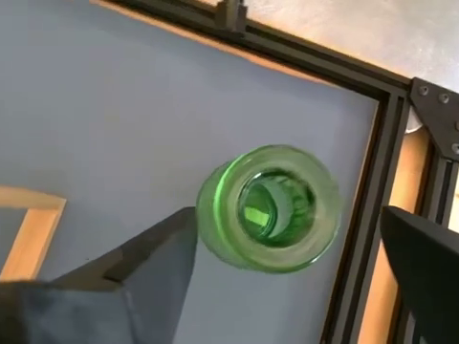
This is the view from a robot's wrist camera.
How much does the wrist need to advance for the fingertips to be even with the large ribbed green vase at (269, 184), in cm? The large ribbed green vase at (269, 184) is 3.2 centimeters ahead.
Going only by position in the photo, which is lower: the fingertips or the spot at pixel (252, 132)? In the photo, the fingertips appear lower than the spot at pixel (252, 132).
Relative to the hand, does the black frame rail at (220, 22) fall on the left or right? Confirmed: left.
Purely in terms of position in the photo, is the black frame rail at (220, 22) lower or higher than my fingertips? The black frame rail at (220, 22) is higher in the photo.
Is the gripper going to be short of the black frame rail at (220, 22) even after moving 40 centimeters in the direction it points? No.
